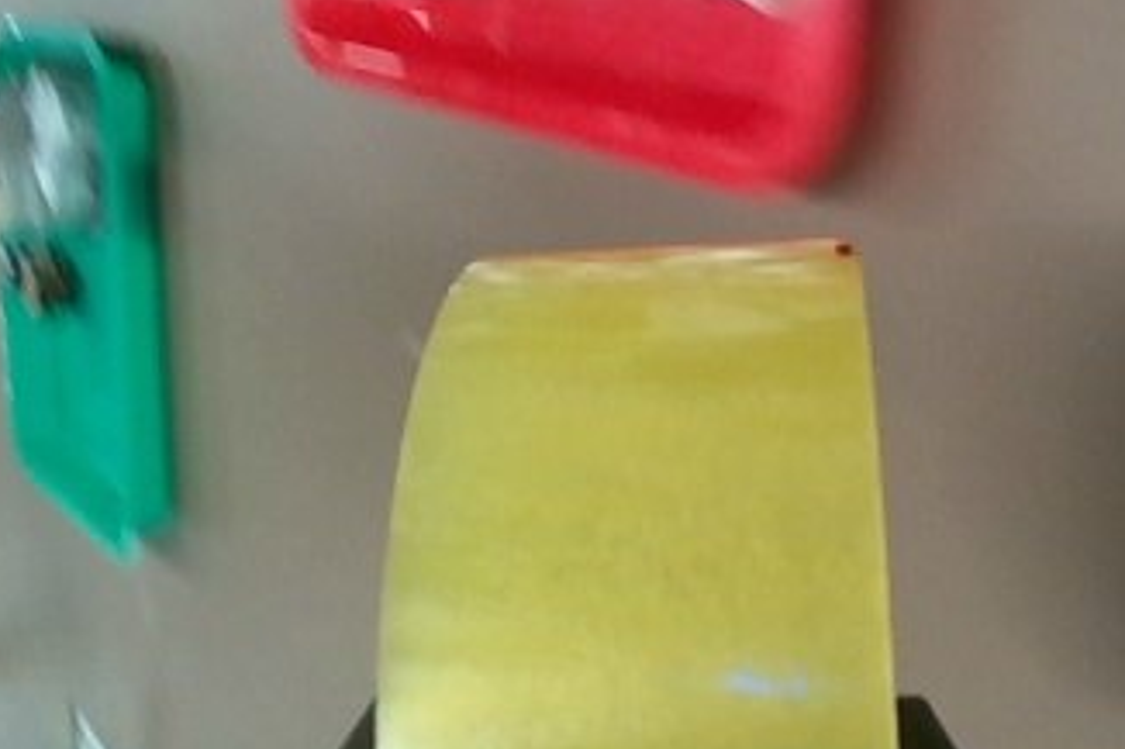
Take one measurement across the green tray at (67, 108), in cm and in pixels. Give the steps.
Physical size ≈ 33.2 cm
Edges: (63, 29), (88, 529)
Size in pixels = sqrt((88 - 63)^2 + (529 - 29)^2) = 501 px
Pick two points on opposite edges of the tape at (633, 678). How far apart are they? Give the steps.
Physical size ≈ 5.1 cm
Edges: (382, 682), (889, 665)
Size in pixels = sqrt((889 - 382)^2 + (682 - 665)^2) = 507 px
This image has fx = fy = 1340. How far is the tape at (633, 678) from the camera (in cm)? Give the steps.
Distance = focal length * physical size / size in pixels = 1340 * 5.1 / 507 = 13.5 cm
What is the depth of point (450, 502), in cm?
14.2
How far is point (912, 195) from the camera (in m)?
0.369
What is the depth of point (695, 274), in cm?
16.2
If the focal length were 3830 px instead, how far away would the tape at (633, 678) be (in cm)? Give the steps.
Distance = focal length * physical size / size in pixels = 3830 * 5.1 / 507 = 38.5 cm
